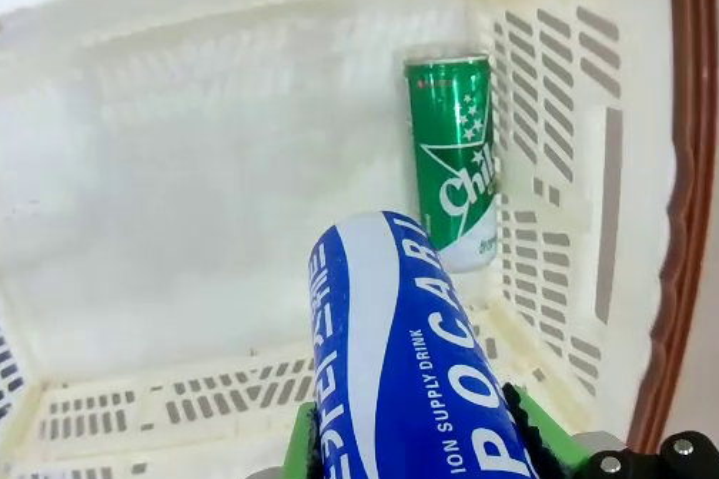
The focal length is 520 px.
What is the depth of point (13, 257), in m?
0.302
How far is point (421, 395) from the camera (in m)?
0.112
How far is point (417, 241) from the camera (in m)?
0.172
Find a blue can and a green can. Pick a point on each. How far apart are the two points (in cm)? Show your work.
Blue can: pixel (411, 404), depth: about 11.0 cm
Green can: pixel (457, 160), depth: about 29.4 cm
Offset in the image plane: about 10.0 cm
Depth offset = 29.4 - 11.0 = 18.4 cm
Straight-line distance = sqrt(offset in the image plane^2 + depth offset^2) = sqrt(10.0^2 + 18.4^2) = 20.9 cm
